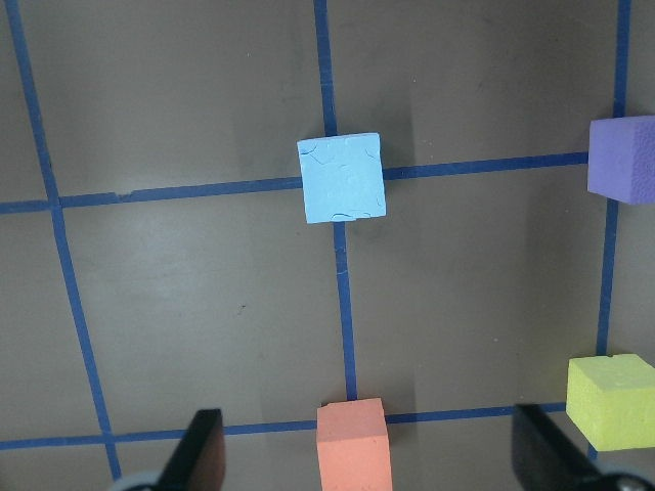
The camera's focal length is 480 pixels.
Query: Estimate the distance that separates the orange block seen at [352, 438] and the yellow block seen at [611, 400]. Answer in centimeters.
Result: Roughly 21.7 cm
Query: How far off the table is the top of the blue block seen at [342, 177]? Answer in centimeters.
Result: Roughly 6.1 cm
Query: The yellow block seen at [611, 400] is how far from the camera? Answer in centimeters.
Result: Roughly 39.3 cm
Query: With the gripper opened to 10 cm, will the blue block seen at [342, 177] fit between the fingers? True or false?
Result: True
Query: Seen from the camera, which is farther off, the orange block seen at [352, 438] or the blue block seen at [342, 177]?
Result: The orange block
